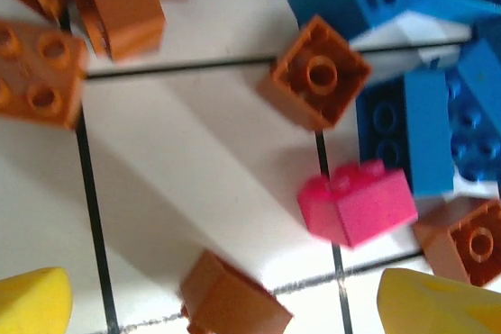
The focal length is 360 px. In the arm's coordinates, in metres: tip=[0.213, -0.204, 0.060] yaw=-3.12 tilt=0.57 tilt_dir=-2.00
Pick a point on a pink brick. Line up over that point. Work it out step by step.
Pink brick: pixel (365, 202)
Where the gripper would land: (187, 245)
Error right in the image ≈ 0.060 m
Error up in the image ≈ 0.018 m
Image right, in the arm's axes = (cos(yaw), sin(yaw)) = (cos(-3.12), sin(-3.12)) = (-1.000, -0.022)
Image up, in the arm's axes = (-sin(yaw), cos(yaw)) = (0.022, -1.000)
Move = error right × image right + error up × image up = 0.060 × (-1.000, -0.022) + 0.018 × (0.022, -1.000) = (-0.060, -0.019) m
New position = tip + move = (0.213, -0.204) + (-0.060, -0.019) = (0.153, -0.223) m
Length of the move = √((-0.060)² + (-0.019)²) = 0.063 m
Lined up to begin with (within 0.02 m)? 0.063 ≥ 0.02, so no
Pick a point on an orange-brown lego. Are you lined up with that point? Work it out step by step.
Orange-brown lego: pixel (226, 305)
Where the gripper would land: (187, 245)
Error right in the image ≈ 0.009 m
Error up in the image ≈ -0.015 m
Image right, in the arm's axes = (cos(yaw), sin(yaw)) = (cos(-3.12), sin(-3.12)) = (-1.000, -0.022)
Image up, in the arm's axes = (-sin(yaw), cos(yaw)) = (0.022, -1.000)
Move = error right × image right + error up × image up = 0.009 × (-1.000, -0.022) + (-0.015) × (0.022, -1.000) = (-0.009, 0.015) m
New position = tip + move = (0.213, -0.204) + (-0.009, 0.015) = (0.204, -0.189) m
Length of the move = √((-0.009)² + 0.015²) = 0.017 m
Lined up (within 0.02 m)? 0.017 < 0.02, so yes
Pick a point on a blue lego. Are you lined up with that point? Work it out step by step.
Blue lego: pixel (403, 110)
Where the gripper would land: (187, 245)
Error right in the image ≈ 0.082 m
Error up in the image ≈ 0.053 m
Image right, in the arm's axes = (cos(yaw), sin(yaw)) = (cos(-3.12), sin(-3.12)) = (-1.000, -0.022)
Image up, in the arm's axes = (-sin(yaw), cos(yaw)) = (0.022, -1.000)
Move = error right × image right + error up × image up = 0.082 × (-1.000, -0.022) + 0.053 × (0.022, -1.000) = (-0.081, -0.055) m
New position = tip + move = (0.213, -0.204) + (-0.081, -0.055) = (0.132, -0.259) m
Length of the move = √((-0.081)² + (-0.055)²) = 0.098 m
Lined up (within 0.02 m)? 0.098 ≥ 0.02, so no
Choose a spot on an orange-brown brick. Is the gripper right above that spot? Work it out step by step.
Orange-brown brick: pixel (313, 83)
Where the gripper would land: (187, 245)
Error right in the image ≈ 0.044 m
Error up in the image ≈ 0.063 m
Image right, in the arm's axes = (cos(yaw), sin(yaw)) = (cos(-3.12), sin(-3.12)) = (-1.000, -0.022)
Image up, in the arm's axes = (-sin(yaw), cos(yaw)) = (0.022, -1.000)
Move = error right × image right + error up × image up = 0.044 × (-1.000, -0.022) + 0.063 × (0.022, -1.000) = (-0.043, -0.064) m
New position = tip + move = (0.213, -0.204) + (-0.043, -0.064) = (0.170, -0.268) m
Length of the move = √((-0.043)² + (-0.064)²) = 0.077 m
Lined up (within 0.02 m)? 0.077 ≥ 0.02, so no
